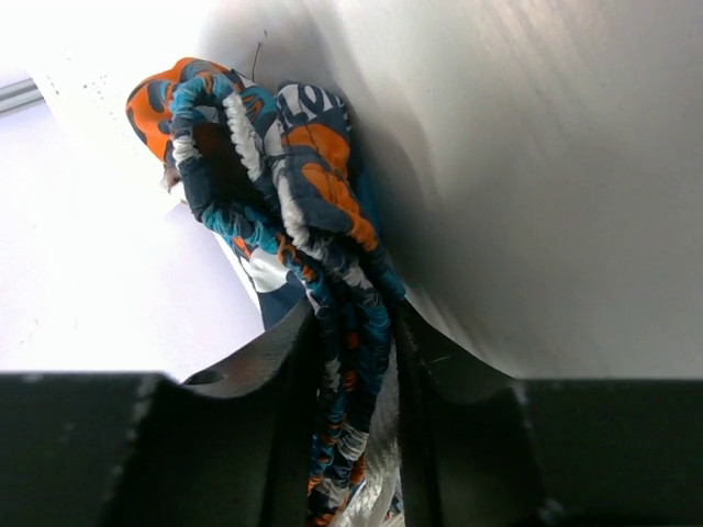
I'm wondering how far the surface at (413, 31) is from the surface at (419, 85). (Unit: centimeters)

1.3 centimeters

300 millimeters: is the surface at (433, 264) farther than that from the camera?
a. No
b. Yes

a

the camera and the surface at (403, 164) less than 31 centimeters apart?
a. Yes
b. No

a

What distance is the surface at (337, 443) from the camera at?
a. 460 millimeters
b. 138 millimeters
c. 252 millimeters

b

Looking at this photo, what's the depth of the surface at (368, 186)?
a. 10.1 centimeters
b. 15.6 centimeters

b

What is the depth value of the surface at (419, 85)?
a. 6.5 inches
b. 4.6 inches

b

